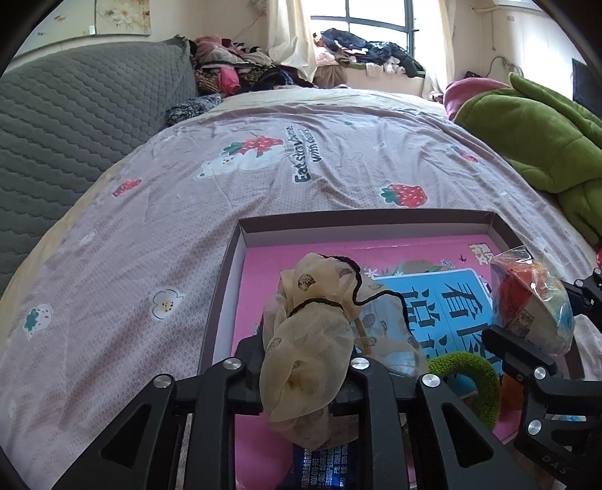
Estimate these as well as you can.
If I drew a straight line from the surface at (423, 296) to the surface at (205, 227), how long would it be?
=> 0.231 m
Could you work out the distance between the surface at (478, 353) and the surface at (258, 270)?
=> 0.199 m
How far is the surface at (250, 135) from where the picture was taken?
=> 0.464 m
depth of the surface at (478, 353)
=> 0.125 m
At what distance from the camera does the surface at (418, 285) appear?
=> 0.179 m
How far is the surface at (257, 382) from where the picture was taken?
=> 0.071 m
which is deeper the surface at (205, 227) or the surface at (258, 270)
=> the surface at (205, 227)
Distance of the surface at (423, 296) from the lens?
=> 0.170 m
